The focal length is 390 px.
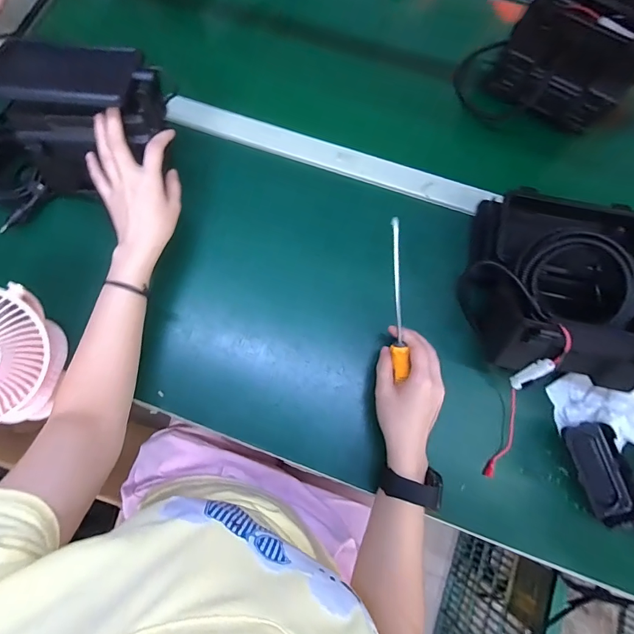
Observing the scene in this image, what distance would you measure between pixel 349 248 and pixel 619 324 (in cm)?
31.3

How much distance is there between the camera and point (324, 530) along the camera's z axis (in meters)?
0.549

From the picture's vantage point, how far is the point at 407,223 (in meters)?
0.546

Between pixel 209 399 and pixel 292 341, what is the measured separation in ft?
0.424

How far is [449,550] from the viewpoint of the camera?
1.098m

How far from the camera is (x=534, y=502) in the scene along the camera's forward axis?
0.501 m

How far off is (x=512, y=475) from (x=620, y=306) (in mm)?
228

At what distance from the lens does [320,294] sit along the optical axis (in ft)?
1.849

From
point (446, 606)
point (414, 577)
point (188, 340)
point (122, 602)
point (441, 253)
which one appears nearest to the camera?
point (122, 602)

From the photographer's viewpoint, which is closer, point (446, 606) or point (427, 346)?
point (427, 346)

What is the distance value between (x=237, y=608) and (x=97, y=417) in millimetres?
230

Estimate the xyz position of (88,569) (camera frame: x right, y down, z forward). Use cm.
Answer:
(-13.0, 14.2, 21.3)

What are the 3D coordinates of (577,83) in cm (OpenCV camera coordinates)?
(34.0, -31.1, 54.6)

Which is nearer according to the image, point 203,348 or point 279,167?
point 203,348

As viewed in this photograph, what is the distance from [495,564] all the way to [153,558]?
97.0 centimetres

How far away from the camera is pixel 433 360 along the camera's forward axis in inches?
18.12

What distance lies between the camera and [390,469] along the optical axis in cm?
44.8

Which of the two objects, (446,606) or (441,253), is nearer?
(441,253)

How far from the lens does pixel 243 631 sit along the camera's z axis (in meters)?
0.220

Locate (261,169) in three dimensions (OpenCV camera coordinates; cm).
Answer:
(-8.4, -21.8, 55.5)

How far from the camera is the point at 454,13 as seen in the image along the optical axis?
888mm

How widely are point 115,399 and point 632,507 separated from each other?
0.574 m

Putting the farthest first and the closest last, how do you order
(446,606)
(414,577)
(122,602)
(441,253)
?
(446,606)
(441,253)
(414,577)
(122,602)
